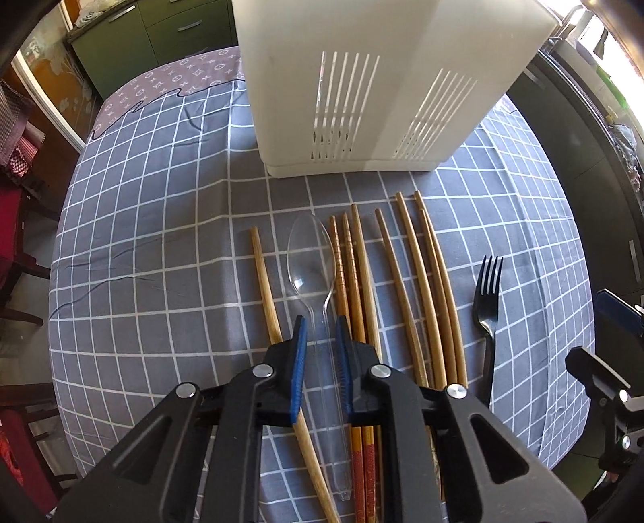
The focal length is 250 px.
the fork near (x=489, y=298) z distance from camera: 0.147 meters
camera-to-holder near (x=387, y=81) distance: 0.084 meters
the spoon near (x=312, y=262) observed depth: 0.147 meters
